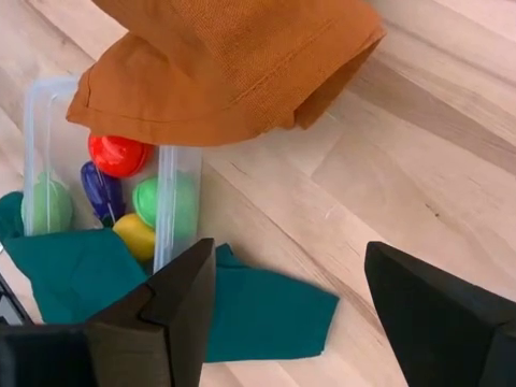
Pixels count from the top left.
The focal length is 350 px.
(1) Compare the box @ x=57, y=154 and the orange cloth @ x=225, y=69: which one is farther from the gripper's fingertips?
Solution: The box.
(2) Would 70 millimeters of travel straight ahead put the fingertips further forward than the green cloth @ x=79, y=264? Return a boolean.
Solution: False
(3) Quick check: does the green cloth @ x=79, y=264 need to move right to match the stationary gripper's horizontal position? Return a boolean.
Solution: True
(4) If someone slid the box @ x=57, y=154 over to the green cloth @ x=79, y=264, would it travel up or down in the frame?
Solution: Down.
